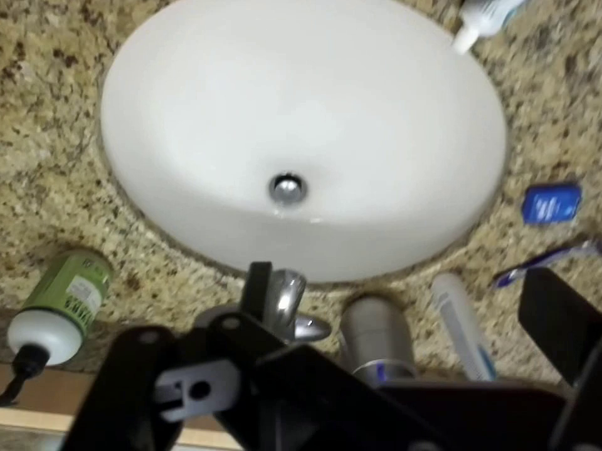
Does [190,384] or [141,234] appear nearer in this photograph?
[190,384]

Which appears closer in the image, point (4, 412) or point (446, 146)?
point (446, 146)

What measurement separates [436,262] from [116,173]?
1.202 feet

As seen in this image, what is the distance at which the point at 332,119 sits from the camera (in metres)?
0.44

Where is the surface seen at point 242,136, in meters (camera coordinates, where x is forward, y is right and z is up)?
(0.454, -0.057, 0.088)

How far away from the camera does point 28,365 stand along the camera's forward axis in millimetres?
427

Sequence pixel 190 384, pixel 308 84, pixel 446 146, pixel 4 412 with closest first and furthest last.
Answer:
pixel 190 384 → pixel 308 84 → pixel 446 146 → pixel 4 412

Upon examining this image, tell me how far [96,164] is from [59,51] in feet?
0.36

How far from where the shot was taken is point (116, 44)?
40.7 cm

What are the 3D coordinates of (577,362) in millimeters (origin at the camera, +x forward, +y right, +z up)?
(126, 77, -38)

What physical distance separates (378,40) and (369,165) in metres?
0.12

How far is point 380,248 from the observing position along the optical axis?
532 mm

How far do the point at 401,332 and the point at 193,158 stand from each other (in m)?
0.30

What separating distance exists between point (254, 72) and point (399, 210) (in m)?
0.21

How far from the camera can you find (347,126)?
0.44 metres

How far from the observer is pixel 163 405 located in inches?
4.09

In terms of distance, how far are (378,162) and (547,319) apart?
33.8 cm

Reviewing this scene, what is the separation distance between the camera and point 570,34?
382mm

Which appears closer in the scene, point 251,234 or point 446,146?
point 446,146

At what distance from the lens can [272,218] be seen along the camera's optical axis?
0.51 metres

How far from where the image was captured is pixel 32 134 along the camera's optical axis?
45.9 centimetres

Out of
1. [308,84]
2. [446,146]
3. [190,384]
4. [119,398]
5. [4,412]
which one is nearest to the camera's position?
[119,398]

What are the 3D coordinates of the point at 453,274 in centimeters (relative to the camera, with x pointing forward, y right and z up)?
(54.5, 18.2, -5.9)
